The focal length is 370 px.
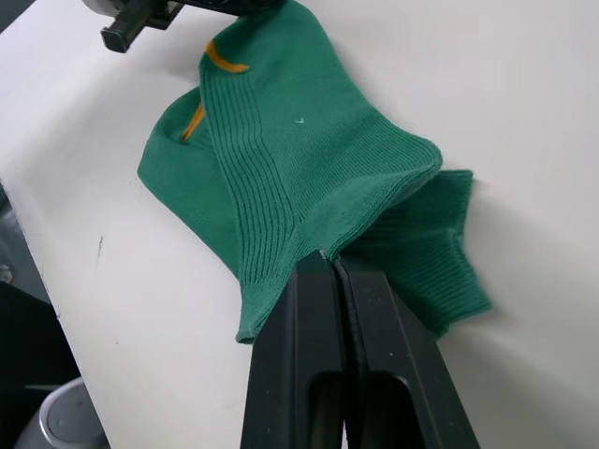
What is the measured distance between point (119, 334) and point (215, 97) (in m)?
0.13

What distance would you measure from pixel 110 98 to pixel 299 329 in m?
0.30

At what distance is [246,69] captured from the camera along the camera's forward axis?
207 mm

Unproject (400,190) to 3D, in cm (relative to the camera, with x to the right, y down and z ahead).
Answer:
(3.0, -0.9, 10.8)

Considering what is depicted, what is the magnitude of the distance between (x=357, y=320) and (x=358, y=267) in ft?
0.05

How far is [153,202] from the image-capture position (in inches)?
8.26

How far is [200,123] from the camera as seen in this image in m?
0.20

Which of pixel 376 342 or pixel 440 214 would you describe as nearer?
pixel 376 342

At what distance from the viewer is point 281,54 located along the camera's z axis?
201 millimetres

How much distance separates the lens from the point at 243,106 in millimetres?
195

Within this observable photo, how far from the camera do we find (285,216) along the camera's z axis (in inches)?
5.77

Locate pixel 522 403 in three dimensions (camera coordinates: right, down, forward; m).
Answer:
(0.063, 0.051, 0.102)

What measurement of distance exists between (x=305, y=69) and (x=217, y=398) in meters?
0.16

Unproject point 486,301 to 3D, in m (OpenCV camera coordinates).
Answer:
(0.056, 0.024, 0.110)

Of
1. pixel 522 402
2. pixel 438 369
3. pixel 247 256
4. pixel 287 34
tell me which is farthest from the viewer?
pixel 287 34

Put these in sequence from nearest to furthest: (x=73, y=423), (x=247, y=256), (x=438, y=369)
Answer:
(x=438, y=369) < (x=247, y=256) < (x=73, y=423)

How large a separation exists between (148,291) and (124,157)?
108mm

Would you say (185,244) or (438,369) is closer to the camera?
(438,369)

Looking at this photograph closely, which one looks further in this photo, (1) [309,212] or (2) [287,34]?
(2) [287,34]

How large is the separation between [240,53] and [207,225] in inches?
4.40

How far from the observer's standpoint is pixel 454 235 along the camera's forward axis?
11.6cm

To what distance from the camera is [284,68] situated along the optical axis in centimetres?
19.6

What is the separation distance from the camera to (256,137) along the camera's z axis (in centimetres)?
18.0
